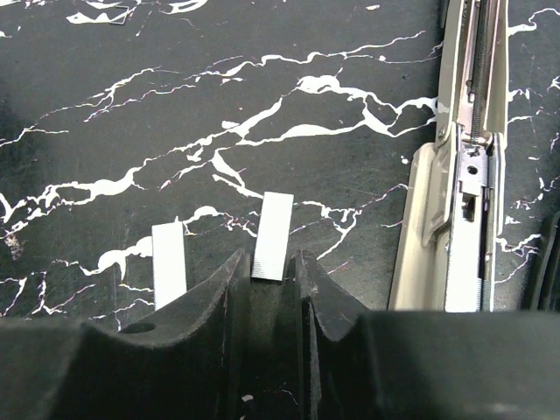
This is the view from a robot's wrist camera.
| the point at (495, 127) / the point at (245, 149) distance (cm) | 10.6 |
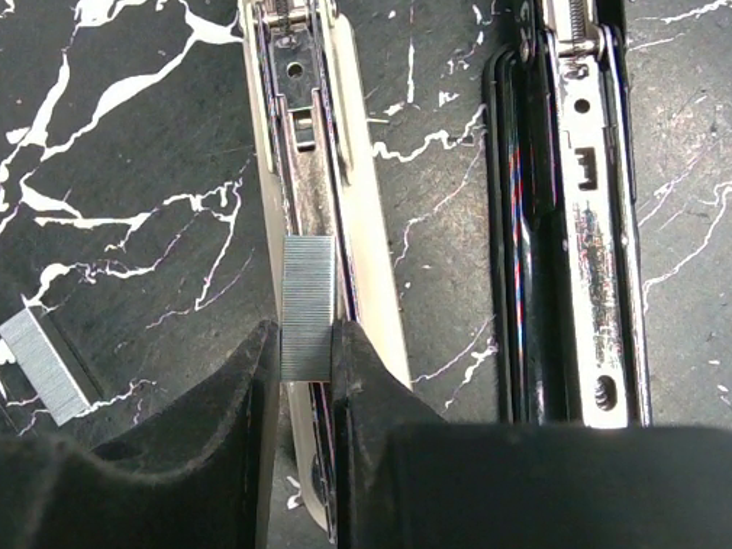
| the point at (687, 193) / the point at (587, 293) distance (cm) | 5.4 |
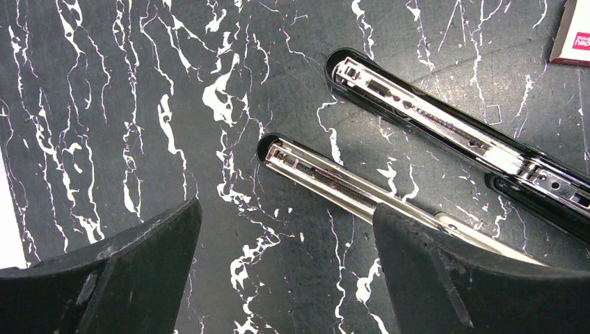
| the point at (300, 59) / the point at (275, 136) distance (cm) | 6.3 |
